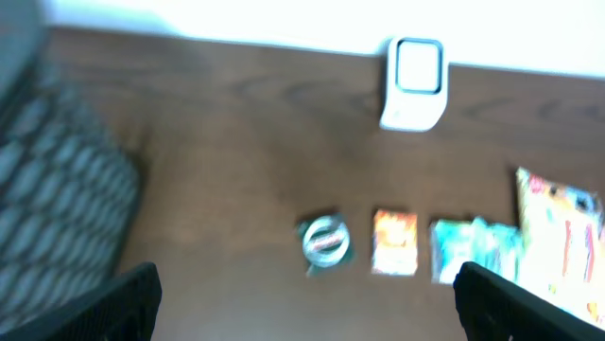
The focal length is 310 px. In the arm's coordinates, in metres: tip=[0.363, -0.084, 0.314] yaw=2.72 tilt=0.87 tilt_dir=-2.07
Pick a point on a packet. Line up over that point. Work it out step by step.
Packet: at (395, 246)
Where the gripper would land: (280, 298)
Error right in the picture ~ 0.147 m
Error up in the picture ~ 0.064 m
Picture right, in the arm's axes = (cos(yaw), sin(yaw)) = (cos(2.72), sin(2.72)) = (-0.912, 0.409)
Picture up, in the arm's axes = (-sin(yaw), cos(yaw)) = (-0.409, -0.912)
Move = error right * picture right + error up * picture up = 0.147 * (-0.912, 0.409) + 0.064 * (-0.409, -0.912) = (-0.160, 0.002) m
Goal = tip + move = (0.363, -0.084) + (-0.160, 0.002) = (0.203, -0.082) m
Length of the move = sqrt((-0.160)**2 + 0.002**2) = 0.160 m
Already lined up (within 0.02 m)? 0.160 >= 0.02, so no
